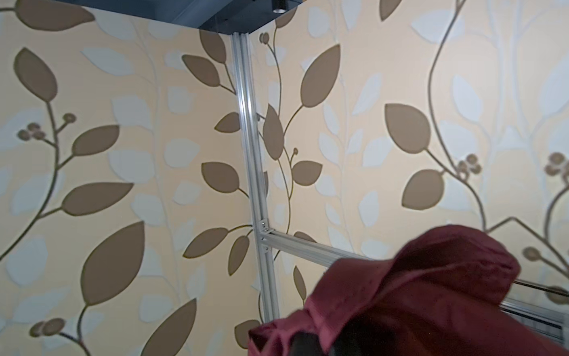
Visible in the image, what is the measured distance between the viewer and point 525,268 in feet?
1.091

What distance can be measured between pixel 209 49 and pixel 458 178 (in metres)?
0.653

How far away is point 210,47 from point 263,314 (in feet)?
2.390

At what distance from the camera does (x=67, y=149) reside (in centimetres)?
57.3

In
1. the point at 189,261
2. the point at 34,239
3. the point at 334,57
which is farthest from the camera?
the point at 189,261

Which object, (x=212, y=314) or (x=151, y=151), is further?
(x=212, y=314)

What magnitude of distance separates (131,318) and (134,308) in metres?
0.017

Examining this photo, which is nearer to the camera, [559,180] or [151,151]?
[559,180]

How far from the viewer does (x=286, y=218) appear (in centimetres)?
72.9

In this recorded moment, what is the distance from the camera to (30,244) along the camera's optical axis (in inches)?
21.77

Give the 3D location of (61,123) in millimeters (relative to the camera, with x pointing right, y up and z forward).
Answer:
(-406, 99, 565)

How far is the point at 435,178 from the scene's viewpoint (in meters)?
0.403

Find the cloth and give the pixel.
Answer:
(431, 296)

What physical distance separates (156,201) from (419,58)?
610mm

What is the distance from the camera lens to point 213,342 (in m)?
0.775

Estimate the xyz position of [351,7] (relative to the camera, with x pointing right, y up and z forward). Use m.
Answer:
(0.123, 0.289, 0.459)

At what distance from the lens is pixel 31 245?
1.817 ft

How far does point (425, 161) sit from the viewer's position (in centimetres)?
41.0
